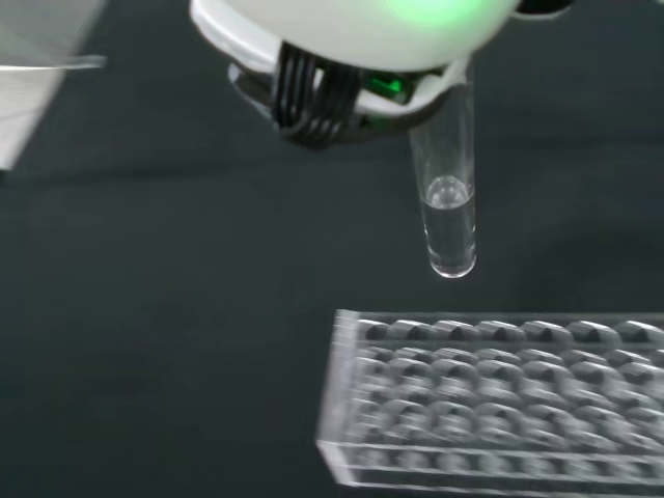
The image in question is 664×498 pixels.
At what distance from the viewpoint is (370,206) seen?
51.7 centimetres

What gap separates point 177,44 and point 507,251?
17.55 inches

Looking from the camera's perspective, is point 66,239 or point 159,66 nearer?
point 66,239

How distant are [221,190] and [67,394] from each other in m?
0.21

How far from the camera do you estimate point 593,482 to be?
14.35 inches

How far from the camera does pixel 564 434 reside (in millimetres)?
381

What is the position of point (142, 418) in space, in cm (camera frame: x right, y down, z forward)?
(-13.2, 11.6, 43.9)

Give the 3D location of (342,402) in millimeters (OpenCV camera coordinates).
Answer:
(4, 85, 352)

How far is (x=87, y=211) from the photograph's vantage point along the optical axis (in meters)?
0.57

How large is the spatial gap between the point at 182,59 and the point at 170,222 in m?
0.23

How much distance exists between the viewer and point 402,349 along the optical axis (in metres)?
0.42

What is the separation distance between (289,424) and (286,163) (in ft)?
0.80

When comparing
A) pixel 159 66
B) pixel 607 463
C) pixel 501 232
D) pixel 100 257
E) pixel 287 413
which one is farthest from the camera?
pixel 159 66

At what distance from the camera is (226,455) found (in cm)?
41.3

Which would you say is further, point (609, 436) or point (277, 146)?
point (277, 146)

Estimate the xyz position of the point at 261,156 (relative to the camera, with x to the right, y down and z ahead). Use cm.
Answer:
(-6.6, -8.5, 57.5)

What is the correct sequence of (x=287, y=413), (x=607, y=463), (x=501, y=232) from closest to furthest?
(x=607, y=463) → (x=287, y=413) → (x=501, y=232)

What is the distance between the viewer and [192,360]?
0.46 meters

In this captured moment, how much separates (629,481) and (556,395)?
6.1 centimetres

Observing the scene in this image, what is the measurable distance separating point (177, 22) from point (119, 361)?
0.43m

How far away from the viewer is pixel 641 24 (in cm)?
59.0

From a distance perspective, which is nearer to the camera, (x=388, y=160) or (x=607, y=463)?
(x=607, y=463)

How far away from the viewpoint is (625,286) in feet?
1.43
